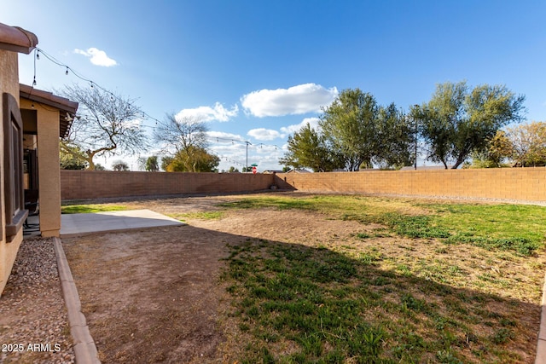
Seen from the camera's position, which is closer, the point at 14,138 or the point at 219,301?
the point at 219,301

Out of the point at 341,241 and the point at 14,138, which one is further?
the point at 341,241

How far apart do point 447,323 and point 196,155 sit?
2935 centimetres

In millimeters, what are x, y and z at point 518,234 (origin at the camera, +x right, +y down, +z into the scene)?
(5716, 1233, 5621)

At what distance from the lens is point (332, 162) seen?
3000 centimetres

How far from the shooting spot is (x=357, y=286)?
121 inches

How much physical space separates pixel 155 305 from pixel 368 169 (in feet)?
123

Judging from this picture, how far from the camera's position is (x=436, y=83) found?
2345cm

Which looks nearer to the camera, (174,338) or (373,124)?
(174,338)

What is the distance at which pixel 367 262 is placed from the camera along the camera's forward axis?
3.97m

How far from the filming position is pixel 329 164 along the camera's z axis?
30.1 metres

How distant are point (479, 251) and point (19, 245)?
328 inches

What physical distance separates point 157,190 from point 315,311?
18.1m

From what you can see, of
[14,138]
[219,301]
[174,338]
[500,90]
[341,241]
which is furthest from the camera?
[500,90]

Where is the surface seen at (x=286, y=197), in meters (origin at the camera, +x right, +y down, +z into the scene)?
(0.93, 1.08, 16.95)

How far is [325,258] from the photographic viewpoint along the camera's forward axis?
4164 millimetres

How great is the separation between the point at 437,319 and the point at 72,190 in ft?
58.1

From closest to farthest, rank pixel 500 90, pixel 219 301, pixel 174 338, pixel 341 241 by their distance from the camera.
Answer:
pixel 174 338 → pixel 219 301 → pixel 341 241 → pixel 500 90

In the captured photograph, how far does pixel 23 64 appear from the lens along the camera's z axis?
548 cm

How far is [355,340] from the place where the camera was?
200 cm

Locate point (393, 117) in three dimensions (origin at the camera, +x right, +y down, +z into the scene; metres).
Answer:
(12.54, -6.73, 25.05)

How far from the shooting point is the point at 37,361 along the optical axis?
1.71m

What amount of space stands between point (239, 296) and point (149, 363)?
115 cm
